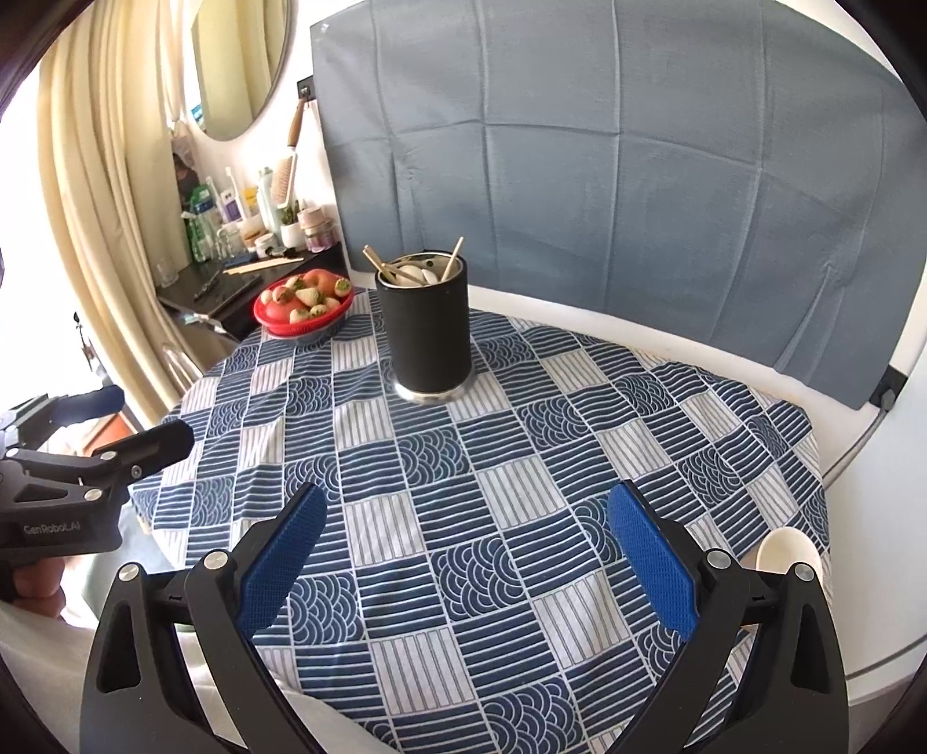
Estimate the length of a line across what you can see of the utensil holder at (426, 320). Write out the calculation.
Real span ≈ 9.7 cm
Edge pixels: (387, 340), (468, 326)
Span in the image = √((468 − 387)² + (340 − 326)²) = 82 px
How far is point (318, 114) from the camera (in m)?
0.543
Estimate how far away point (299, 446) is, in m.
0.412
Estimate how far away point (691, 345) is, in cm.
50.5
